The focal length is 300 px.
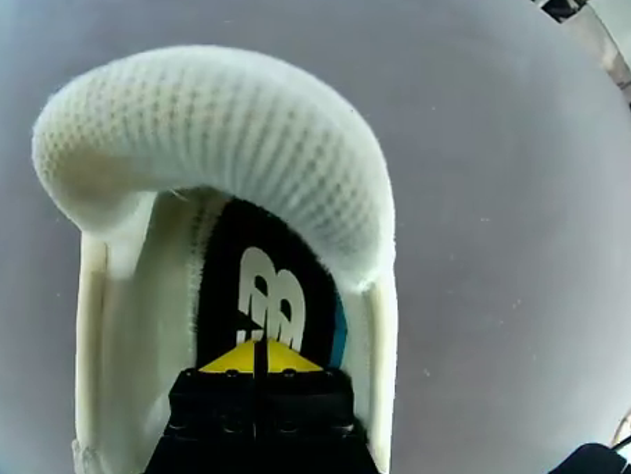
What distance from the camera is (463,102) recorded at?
0.163 metres

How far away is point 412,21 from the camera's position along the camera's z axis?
0.527ft

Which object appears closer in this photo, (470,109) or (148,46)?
(148,46)

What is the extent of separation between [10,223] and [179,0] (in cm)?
18.8

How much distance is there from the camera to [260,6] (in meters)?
0.142

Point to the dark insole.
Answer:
(271, 296)

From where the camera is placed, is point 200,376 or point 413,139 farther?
point 413,139

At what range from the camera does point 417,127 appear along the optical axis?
15.5 centimetres

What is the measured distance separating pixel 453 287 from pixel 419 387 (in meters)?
0.061

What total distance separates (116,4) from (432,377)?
32.7cm

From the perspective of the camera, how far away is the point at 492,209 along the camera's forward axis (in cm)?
16.2

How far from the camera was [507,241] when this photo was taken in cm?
16.4

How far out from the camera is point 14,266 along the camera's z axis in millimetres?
110

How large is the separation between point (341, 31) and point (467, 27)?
121 mm

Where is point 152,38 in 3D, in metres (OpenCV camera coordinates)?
(-0.095, -0.124, 0.130)

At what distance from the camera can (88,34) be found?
12.1cm

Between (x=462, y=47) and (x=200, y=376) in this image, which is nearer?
(x=200, y=376)

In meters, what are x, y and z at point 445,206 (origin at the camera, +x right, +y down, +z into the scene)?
(0.074, -0.016, 0.155)
